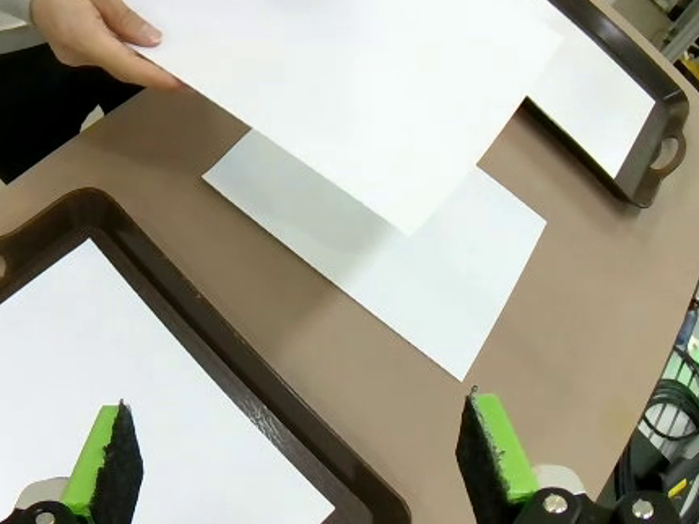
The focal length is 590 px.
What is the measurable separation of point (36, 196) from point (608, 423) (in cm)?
58.9

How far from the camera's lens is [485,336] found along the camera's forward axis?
1.776 ft

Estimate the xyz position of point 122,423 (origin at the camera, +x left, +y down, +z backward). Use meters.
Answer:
(0.055, 0.041, -0.135)

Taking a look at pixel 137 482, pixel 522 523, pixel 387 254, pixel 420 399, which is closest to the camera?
pixel 522 523

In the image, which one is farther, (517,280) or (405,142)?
(517,280)

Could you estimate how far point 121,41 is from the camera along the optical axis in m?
0.374

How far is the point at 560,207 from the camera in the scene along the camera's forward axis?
2.068 feet

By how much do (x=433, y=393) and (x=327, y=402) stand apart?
0.096 meters

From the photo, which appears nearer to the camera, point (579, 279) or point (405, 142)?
point (405, 142)

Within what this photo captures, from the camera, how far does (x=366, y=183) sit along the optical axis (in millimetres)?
360

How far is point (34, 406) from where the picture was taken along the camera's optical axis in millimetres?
395

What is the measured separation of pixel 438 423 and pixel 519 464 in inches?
15.40

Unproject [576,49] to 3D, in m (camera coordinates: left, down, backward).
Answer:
(-0.323, -0.289, -0.745)

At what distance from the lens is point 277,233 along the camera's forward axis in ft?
1.692

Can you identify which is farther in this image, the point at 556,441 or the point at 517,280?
the point at 517,280

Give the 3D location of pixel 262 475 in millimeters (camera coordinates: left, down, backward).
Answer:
(64, 166, -432)

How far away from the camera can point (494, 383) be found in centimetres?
52.7

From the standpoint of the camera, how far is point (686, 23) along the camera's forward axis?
70.74 inches

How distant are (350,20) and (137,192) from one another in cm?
23.8

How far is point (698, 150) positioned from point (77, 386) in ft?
2.806

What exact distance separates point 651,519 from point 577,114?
2.227 ft

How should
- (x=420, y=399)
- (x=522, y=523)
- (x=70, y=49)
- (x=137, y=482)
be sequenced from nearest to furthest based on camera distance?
(x=522, y=523) < (x=137, y=482) < (x=70, y=49) < (x=420, y=399)

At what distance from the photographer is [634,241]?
650mm
